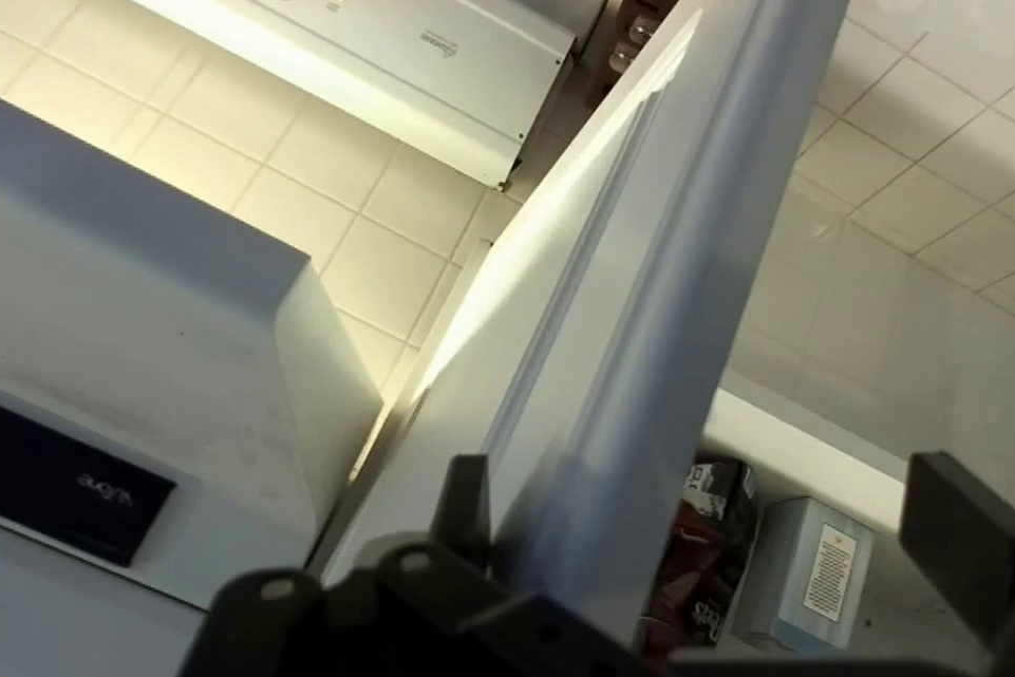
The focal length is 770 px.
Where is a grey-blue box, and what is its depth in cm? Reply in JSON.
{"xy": [807, 569], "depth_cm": 68.9}
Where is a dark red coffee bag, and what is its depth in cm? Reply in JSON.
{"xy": [708, 550], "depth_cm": 75.1}
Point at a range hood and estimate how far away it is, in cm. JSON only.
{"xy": [188, 306], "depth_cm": 31.6}
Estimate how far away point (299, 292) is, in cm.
32.9
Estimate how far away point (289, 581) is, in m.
0.109
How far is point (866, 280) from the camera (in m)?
1.046
